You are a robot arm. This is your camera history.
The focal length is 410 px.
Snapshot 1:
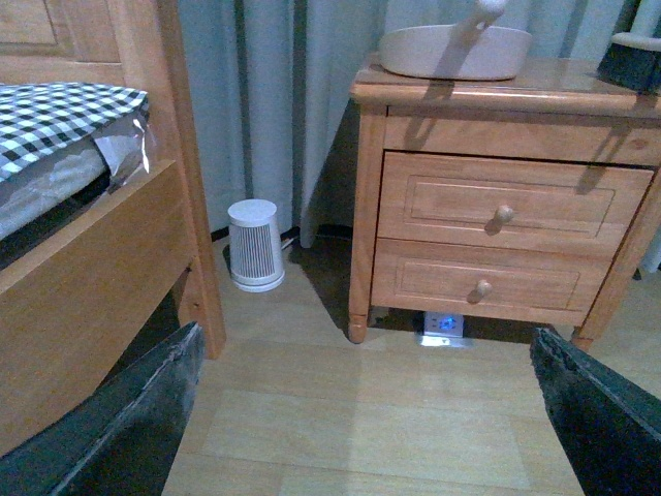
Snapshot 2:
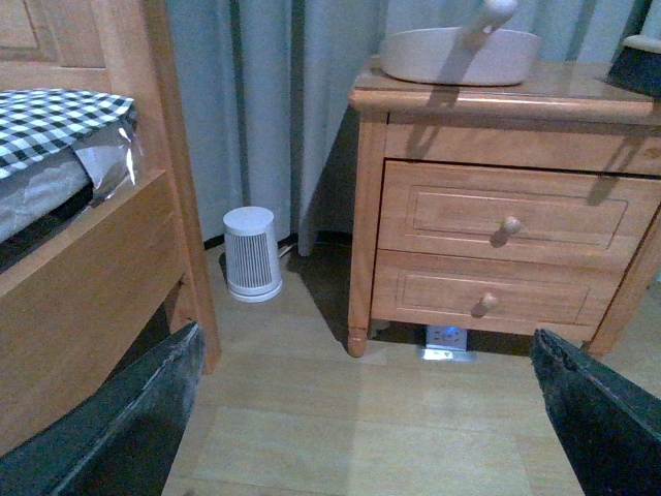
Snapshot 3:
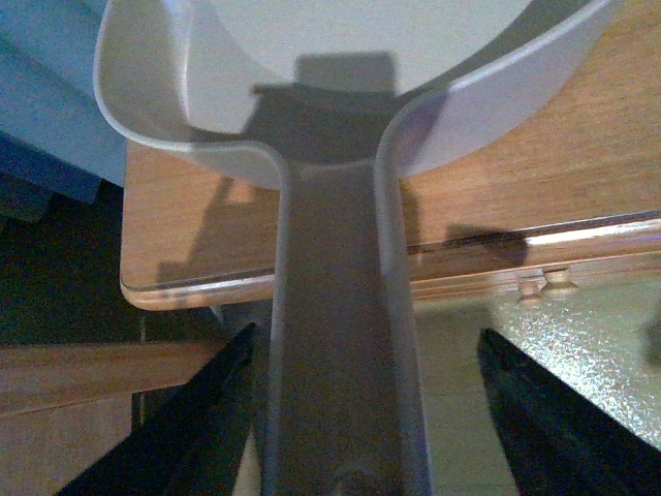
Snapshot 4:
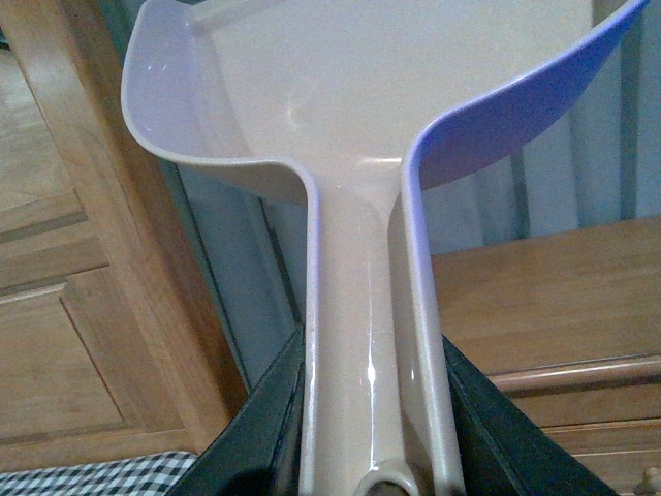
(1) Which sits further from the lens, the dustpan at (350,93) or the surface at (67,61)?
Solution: the surface at (67,61)
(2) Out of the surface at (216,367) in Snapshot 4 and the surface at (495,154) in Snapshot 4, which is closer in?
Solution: the surface at (495,154) in Snapshot 4
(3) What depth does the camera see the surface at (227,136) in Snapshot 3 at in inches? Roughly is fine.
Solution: 8in
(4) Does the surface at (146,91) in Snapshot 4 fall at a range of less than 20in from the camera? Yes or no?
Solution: yes
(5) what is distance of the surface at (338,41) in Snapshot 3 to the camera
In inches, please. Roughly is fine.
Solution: 8in
